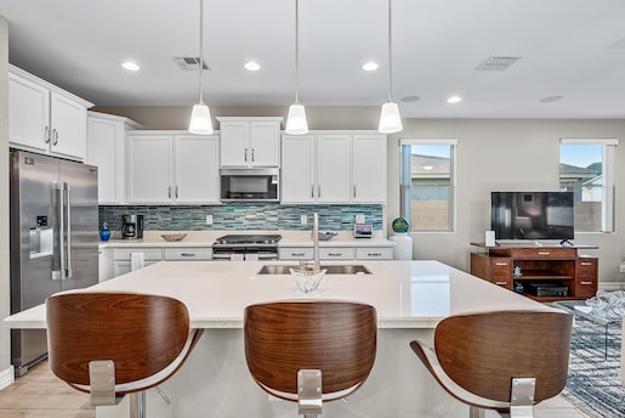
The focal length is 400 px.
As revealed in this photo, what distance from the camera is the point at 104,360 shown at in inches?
51.5

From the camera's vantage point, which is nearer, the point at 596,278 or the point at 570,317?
the point at 570,317

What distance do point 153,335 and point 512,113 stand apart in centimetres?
551

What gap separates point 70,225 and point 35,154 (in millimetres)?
641

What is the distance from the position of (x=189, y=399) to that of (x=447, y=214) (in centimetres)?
462

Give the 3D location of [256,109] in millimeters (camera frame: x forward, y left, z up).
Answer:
(5129, 721, 1275)

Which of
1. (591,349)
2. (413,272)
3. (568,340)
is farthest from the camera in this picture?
(591,349)

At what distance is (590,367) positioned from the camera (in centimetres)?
309

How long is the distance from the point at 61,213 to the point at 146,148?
170 centimetres

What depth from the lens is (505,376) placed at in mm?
1260

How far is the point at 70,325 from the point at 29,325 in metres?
0.32

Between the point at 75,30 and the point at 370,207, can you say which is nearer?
the point at 75,30

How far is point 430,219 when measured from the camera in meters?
5.67

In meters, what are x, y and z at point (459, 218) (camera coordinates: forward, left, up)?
(5.63, -2.07, -0.13)

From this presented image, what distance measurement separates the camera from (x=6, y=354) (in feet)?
8.96

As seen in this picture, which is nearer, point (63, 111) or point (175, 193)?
point (63, 111)

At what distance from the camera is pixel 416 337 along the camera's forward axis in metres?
1.91

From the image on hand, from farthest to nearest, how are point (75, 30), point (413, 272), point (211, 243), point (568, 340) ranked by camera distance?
point (211, 243), point (75, 30), point (413, 272), point (568, 340)

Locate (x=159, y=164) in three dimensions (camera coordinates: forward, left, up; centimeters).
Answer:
(470, 181, 52)

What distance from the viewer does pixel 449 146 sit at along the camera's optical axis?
18.7ft

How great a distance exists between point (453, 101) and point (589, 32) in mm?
1863

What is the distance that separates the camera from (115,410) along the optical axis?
1.95 meters

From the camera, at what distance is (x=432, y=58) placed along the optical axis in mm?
3475
